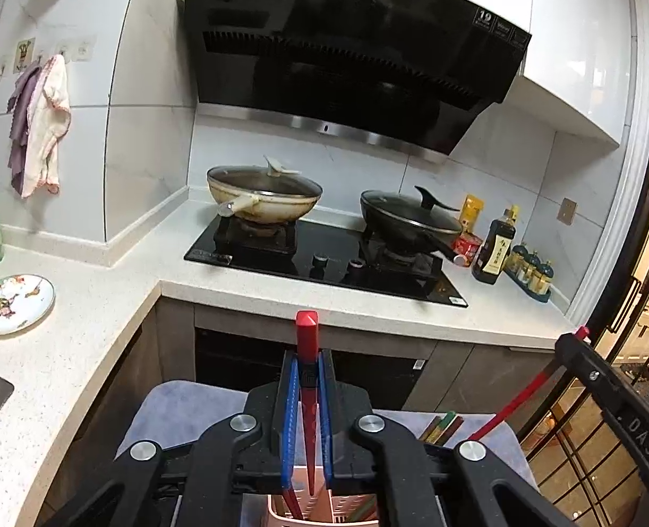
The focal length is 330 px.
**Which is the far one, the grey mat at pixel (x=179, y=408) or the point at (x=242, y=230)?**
the point at (x=242, y=230)

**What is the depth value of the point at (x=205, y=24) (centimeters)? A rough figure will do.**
63 cm

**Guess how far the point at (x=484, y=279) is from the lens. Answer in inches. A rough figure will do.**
42 in

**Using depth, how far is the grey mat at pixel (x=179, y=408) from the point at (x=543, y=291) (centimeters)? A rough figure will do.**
122 cm

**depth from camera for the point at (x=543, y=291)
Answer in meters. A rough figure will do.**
1.04 m

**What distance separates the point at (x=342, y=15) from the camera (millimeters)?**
625 mm

